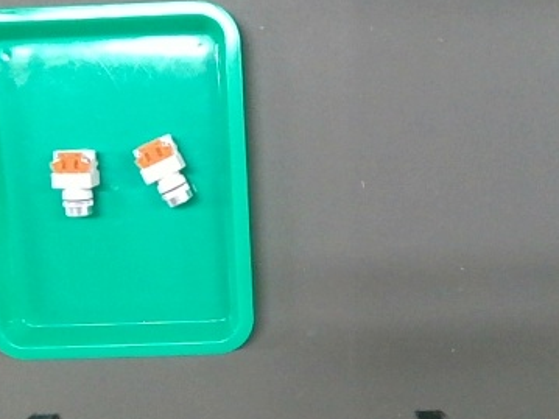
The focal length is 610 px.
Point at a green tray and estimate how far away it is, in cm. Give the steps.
Pixel: (144, 276)
Edge pixels: (93, 6), (109, 355)
Apparent size = sqrt((109 - 93)^2 + (355 - 6)^2) = 349 px
Real size: about 33.1 cm
Distance from the camera = focal length * real size / apparent size = 610 * 33.1 / 349 = 57.9 cm
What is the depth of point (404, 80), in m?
0.57
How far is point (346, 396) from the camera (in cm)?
63.2
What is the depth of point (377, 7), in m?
0.56
